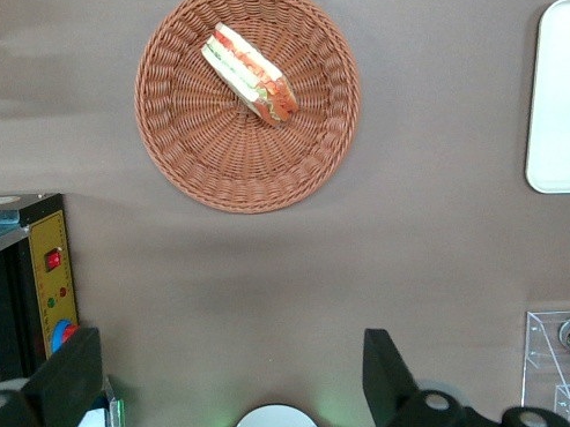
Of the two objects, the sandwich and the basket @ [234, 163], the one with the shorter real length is the sandwich.
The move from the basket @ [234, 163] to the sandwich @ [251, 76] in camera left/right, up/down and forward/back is 2.9 cm right, 9.3 cm up and 11.5 cm back.
